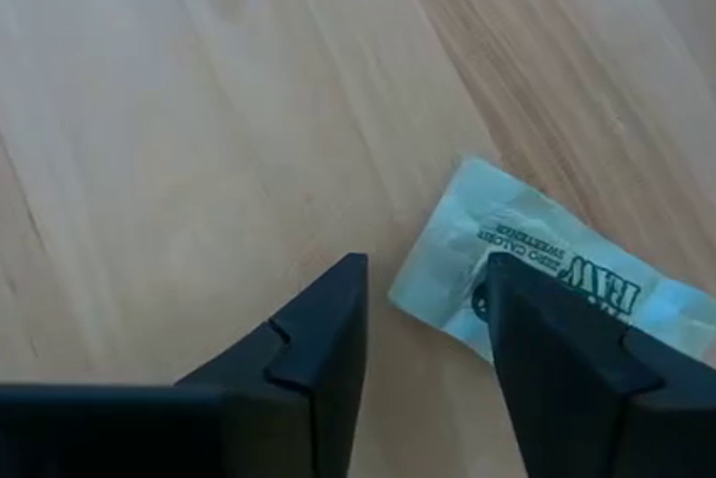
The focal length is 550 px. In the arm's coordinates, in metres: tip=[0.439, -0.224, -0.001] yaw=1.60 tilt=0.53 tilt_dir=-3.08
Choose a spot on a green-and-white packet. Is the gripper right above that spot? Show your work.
Green-and-white packet: pixel (496, 217)
Going straight down, the gripper lands at: (411, 280)
Error right in the picture ~ 0.016 m
Error up in the picture ~ 0.013 m
Picture right, in the arm's axes = (cos(yaw), sin(yaw)) = (cos(1.60), sin(1.60)) = (-0.029, 1.000)
Picture up, in the arm's axes = (-sin(yaw), cos(yaw)) = (-1.000, -0.029)
Move = error right * picture right + error up * picture up = 0.016 * (-0.029, 1.000) + 0.013 * (-1.000, -0.029) = (-0.013, 0.016) m
Target = tip + move = (0.439, -0.224) + (-0.013, 0.016) = (0.426, -0.208) m
Length of the move = sqrt((-0.013)**2 + 0.016**2) = 0.021 m
Lined up (within 0.02 m)? 0.021 >= 0.02, so no
